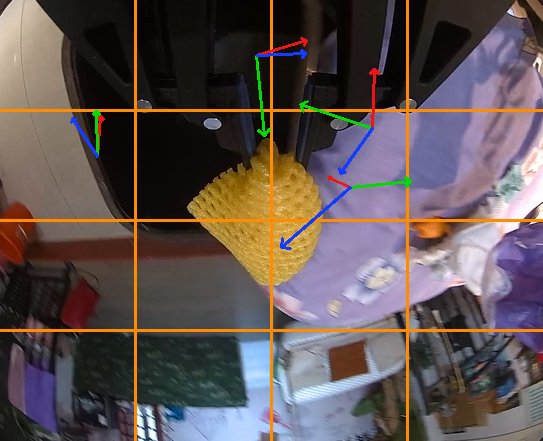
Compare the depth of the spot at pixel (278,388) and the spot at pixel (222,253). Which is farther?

spot at pixel (278,388)

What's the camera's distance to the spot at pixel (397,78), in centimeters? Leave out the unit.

5.4

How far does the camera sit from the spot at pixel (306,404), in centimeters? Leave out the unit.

187.6

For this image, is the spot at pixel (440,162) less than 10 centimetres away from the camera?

No

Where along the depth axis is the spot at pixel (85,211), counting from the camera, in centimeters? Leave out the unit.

89.4

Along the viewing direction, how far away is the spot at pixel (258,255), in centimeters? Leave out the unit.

12.3

